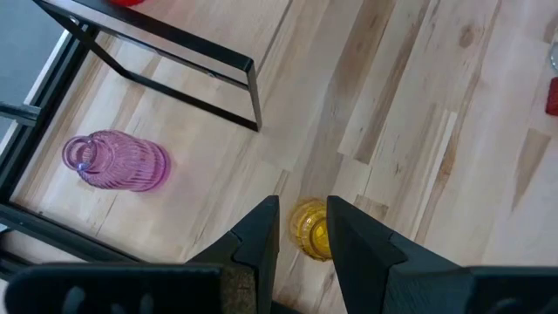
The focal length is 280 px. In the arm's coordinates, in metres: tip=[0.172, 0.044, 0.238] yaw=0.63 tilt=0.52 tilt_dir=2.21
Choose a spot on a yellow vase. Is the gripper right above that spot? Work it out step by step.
Yellow vase: at (307, 221)
Where the gripper would land: (290, 208)
Error right in the picture ≈ 0.014 m
Error up in the picture ≈ -0.013 m
Picture right, in the arm's axes = (cos(yaw), sin(yaw)) = (cos(0.63), sin(0.63)) = (0.808, 0.589)
Picture up, in the arm's axes = (-sin(yaw), cos(yaw)) = (-0.589, 0.808)
Move = error right × picture right + error up × picture up = 0.014 × (0.808, 0.589) + (-0.013) × (-0.589, 0.808) = (0.019, -0.002) m
Target = tip + move = (0.172, 0.044) + (0.019, -0.002) = (0.191, 0.042) m
Distance to move = √(0.019² + (-0.002)²) = 0.019 m
Lined up (within 0.02 m)? 0.019 < 0.02, so yes
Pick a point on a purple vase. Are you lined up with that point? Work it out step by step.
Purple vase: at (119, 161)
Where the gripper would land: (290, 208)
Error right in the picture ≈ -0.167 m
Error up in the picture ≈ 0.044 m
Picture right, in the arm's axes = (cos(yaw), sin(yaw)) = (cos(0.63), sin(0.63)) = (0.808, 0.589)
Picture up, in the arm's axes = (-sin(yaw), cos(yaw)) = (-0.589, 0.808)
Move = error right × picture right + error up × picture up = -0.167 × (0.808, 0.589) + 0.044 × (-0.589, 0.808) = (-0.161, -0.063) m
Target = tip + move = (0.172, 0.044) + (-0.161, -0.063) = (0.011, -0.019) m
Distance to move = √((-0.161)² + (-0.063)²) = 0.173 m
Lined up (within 0.02 m)? 0.173 ≥ 0.02, so no
